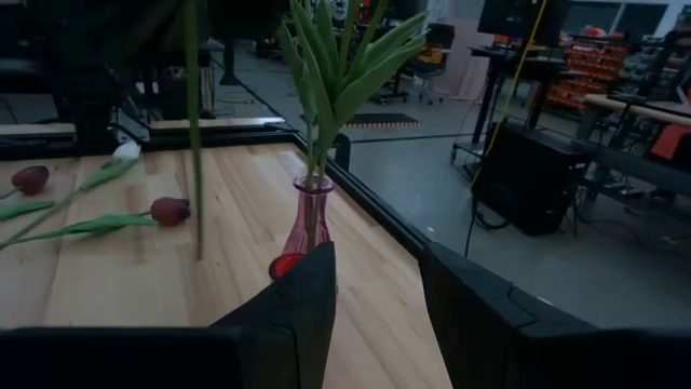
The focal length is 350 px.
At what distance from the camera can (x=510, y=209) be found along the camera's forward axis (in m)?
2.175

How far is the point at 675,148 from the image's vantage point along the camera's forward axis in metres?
2.149

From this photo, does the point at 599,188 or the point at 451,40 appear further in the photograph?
the point at 451,40

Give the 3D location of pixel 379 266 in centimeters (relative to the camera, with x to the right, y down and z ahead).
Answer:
(3.8, 8.7, 43.1)

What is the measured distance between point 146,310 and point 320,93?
0.266m

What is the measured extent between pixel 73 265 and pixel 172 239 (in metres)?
0.097

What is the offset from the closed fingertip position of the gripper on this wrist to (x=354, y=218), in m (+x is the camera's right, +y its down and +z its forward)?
(-0.002, 0.016, 0.411)

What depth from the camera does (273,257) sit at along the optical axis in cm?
41.9

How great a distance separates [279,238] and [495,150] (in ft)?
6.906

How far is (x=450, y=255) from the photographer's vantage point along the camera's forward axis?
94mm

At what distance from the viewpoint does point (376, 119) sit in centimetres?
391.5

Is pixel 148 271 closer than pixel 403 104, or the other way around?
pixel 148 271

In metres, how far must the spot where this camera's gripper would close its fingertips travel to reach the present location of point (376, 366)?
0.240

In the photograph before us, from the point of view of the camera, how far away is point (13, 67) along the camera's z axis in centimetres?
78.0

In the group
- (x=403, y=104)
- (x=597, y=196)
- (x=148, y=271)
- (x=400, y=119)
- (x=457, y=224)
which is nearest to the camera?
(x=148, y=271)

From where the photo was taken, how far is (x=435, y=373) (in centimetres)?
31.0

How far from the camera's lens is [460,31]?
15.409 ft

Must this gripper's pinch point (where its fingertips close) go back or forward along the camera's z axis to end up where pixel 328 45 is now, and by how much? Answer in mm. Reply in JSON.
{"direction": "forward", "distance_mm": 107}

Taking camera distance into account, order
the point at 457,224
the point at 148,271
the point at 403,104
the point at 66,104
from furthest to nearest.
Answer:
the point at 403,104
the point at 457,224
the point at 66,104
the point at 148,271

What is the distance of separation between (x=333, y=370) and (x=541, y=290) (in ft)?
5.458

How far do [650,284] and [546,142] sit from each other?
90.4cm

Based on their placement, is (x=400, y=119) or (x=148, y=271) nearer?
(x=148, y=271)

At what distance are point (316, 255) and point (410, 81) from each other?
5370 mm

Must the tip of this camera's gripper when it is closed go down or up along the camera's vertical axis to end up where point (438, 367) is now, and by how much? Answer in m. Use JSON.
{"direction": "down", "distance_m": 0.138}

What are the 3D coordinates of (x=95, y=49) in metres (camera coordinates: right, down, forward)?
(-0.117, -0.067, 0.159)

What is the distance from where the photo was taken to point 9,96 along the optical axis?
31.76 inches

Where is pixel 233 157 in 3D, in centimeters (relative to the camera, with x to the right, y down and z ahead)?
(-21.5, -7.2, 65.4)
